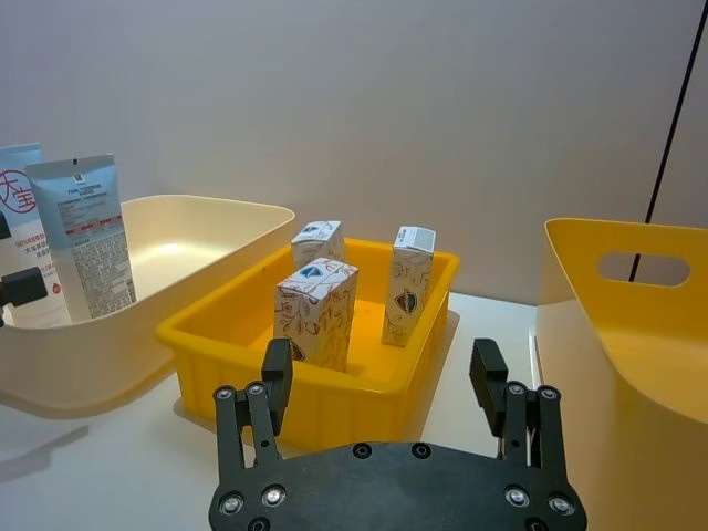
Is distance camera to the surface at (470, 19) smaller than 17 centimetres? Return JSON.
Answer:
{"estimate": false}
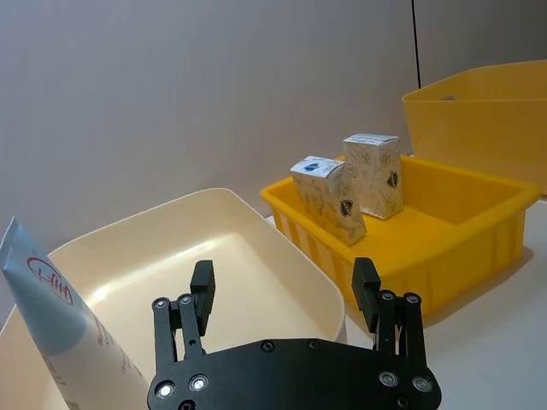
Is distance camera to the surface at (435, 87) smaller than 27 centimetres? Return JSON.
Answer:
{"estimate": false}
